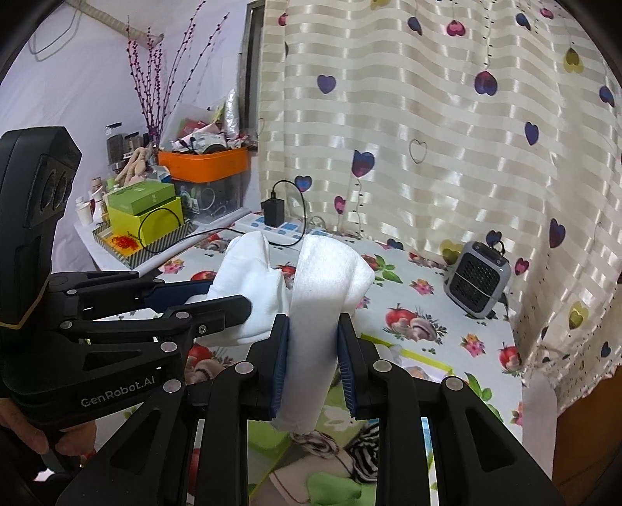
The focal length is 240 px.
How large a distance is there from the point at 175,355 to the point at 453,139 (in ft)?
1.875

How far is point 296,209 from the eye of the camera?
2.195 feet

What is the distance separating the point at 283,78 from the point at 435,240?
56.9 cm

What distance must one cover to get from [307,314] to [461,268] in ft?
1.380

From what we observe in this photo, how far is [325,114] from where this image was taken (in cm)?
49.2

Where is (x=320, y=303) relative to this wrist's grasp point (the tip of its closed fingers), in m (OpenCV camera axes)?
(0.004, -0.017, -0.018)

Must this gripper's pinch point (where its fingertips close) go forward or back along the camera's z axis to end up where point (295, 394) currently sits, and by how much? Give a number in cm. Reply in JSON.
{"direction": "back", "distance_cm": 2.5}

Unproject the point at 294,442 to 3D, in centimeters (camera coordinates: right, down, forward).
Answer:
(-1.5, 18.1, 18.9)

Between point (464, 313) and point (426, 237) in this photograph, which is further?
point (426, 237)

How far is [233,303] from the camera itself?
0.133 metres

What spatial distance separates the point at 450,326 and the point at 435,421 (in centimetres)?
39.3

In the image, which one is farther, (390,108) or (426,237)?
(426,237)

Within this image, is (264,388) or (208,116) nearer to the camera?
(264,388)

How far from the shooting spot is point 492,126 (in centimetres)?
32.9

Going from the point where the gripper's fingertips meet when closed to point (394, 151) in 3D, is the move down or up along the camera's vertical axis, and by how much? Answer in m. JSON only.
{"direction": "up", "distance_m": 0.269}

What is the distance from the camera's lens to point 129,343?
0.233 ft

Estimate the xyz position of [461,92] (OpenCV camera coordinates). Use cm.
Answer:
(32.9, -36.7, 34.1)

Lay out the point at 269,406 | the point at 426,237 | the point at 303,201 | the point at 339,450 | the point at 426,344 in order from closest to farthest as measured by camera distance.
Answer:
the point at 269,406
the point at 339,450
the point at 426,344
the point at 426,237
the point at 303,201

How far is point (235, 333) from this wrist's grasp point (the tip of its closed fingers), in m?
0.050

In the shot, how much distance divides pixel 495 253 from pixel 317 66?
56.0 cm

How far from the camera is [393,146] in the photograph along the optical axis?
440mm

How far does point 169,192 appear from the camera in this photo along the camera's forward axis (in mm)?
555

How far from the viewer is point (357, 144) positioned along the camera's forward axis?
1.601 feet

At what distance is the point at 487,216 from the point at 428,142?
0.215 m

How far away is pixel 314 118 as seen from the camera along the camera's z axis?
19.93 inches

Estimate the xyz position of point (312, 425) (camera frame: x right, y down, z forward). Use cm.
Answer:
(0.2, 9.0, 10.9)

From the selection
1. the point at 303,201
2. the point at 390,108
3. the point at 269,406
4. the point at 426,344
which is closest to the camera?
the point at 269,406
